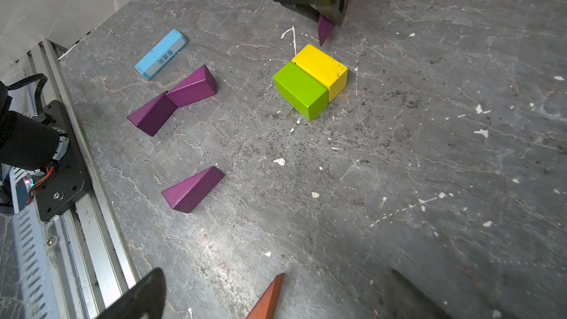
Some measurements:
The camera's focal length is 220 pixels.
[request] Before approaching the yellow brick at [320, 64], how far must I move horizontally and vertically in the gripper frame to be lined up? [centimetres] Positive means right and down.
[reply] [4.6, -6.2]
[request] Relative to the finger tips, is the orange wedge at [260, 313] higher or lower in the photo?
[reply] Lower.
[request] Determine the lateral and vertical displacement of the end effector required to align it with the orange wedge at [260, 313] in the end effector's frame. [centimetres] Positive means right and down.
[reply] [-1.4, 9.2]
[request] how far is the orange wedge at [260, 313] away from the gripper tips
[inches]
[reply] 4.0
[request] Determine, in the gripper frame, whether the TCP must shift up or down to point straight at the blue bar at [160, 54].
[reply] up
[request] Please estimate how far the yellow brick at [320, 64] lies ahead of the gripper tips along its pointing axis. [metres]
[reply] 0.197
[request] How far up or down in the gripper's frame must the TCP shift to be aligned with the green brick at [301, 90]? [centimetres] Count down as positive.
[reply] -3.9
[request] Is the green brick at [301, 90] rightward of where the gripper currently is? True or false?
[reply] True.
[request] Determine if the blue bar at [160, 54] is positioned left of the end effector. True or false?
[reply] True.
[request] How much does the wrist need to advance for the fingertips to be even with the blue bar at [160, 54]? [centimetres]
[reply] 30.3
